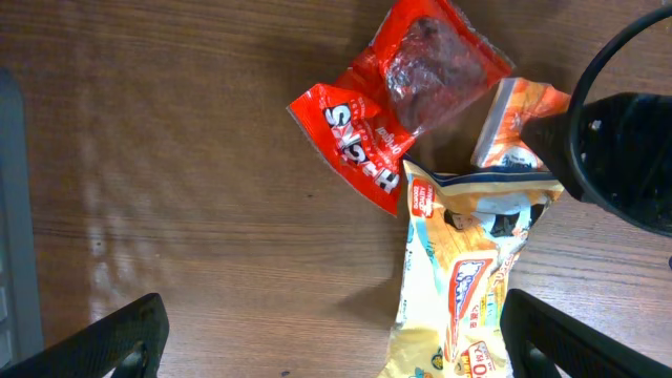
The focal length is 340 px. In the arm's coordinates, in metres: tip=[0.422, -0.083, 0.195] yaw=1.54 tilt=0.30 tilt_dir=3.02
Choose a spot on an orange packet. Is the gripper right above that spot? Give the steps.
Orange packet: pixel (528, 100)
Where the gripper would land: (329, 192)
Offset right in the image ≈ 0.150 m
Offset up in the image ≈ 0.076 m
Image right, in the arm's axes = (cos(yaw), sin(yaw)) = (cos(1.54), sin(1.54)) = (0.031, 1.000)
Image up, in the arm's axes = (-sin(yaw), cos(yaw)) = (-1.000, 0.031)
Move = offset right * image right + offset up * image up = 0.150 * (0.031, 1.000) + 0.076 * (-1.000, 0.031) = (-0.071, 0.152) m
Goal = tip + move = (0.422, -0.083) + (-0.071, 0.152) = (0.351, 0.069) m
Length of the move = sqrt((-0.071)^2 + 0.152^2) = 0.168 m
Lined up (within 0.02 m)? 0.168 >= 0.02, so no
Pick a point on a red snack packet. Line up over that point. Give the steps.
Red snack packet: pixel (427, 67)
Where the gripper would land: (329, 192)
Offset right in the image ≈ 0.069 m
Offset up in the image ≈ 0.096 m
Image right, in the arm's axes = (cos(yaw), sin(yaw)) = (cos(1.54), sin(1.54)) = (0.031, 1.000)
Image up, in the arm's axes = (-sin(yaw), cos(yaw)) = (-1.000, 0.031)
Move = offset right * image right + offset up * image up = 0.069 * (0.031, 1.000) + 0.096 * (-1.000, 0.031) = (-0.094, 0.072) m
Goal = tip + move = (0.422, -0.083) + (-0.094, 0.072) = (0.328, -0.011) m
Length of the move = sqrt((-0.094)^2 + 0.072^2) = 0.118 m
Lined up to begin with (within 0.02 m)? 0.118 >= 0.02, so no
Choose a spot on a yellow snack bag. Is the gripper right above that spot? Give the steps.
Yellow snack bag: pixel (477, 210)
Where the gripper would land: (329, 192)
Offset right in the image ≈ 0.107 m
Offset up in the image ≈ -0.005 m
Image right, in the arm's axes = (cos(yaw), sin(yaw)) = (cos(1.54), sin(1.54)) = (0.031, 1.000)
Image up, in the arm's axes = (-sin(yaw), cos(yaw)) = (-1.000, 0.031)
Move = offset right * image right + offset up * image up = 0.107 * (0.031, 1.000) + (-0.005) * (-1.000, 0.031) = (0.008, 0.107) m
Goal = tip + move = (0.422, -0.083) + (0.008, 0.107) = (0.430, 0.024) m
Length of the move = sqrt(0.008^2 + 0.107^2) = 0.107 m
Lined up (within 0.02 m)? 0.107 >= 0.02, so no
